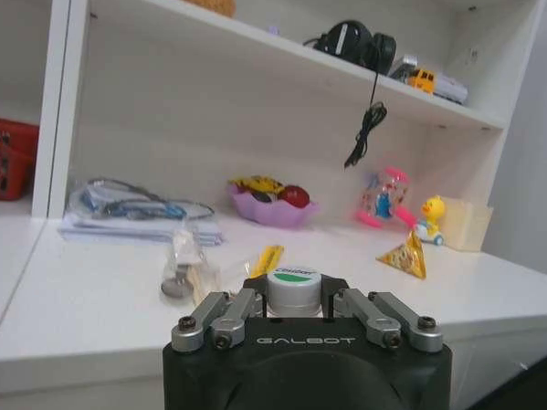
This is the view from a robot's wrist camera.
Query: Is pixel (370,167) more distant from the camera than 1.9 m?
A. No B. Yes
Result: A. No
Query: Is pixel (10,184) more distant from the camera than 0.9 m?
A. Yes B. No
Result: B. No
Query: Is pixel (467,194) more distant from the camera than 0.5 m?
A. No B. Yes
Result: B. Yes
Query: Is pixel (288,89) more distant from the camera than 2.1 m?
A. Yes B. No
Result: B. No
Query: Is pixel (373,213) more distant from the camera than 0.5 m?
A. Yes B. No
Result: A. Yes
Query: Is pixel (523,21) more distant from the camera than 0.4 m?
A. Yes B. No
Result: A. Yes
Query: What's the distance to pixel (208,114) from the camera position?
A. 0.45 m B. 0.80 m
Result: B. 0.80 m
